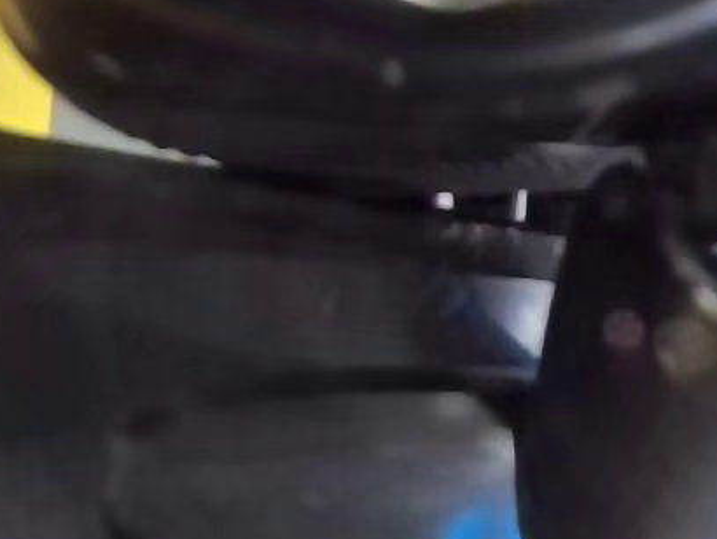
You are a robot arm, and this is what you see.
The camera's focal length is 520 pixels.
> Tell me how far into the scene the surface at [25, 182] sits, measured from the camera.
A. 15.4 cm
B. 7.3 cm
B. 7.3 cm
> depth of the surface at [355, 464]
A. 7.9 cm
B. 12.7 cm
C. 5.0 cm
A. 7.9 cm
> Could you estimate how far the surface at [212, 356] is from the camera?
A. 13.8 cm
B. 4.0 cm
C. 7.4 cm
C. 7.4 cm
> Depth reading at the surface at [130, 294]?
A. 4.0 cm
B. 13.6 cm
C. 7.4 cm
C. 7.4 cm
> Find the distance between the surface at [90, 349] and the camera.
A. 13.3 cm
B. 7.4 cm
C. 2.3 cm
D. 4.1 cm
B. 7.4 cm
